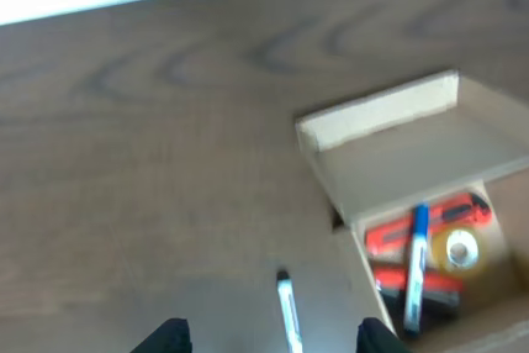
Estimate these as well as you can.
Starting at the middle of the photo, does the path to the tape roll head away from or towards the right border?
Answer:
towards
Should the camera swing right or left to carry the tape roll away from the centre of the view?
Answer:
left
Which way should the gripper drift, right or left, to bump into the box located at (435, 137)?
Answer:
right
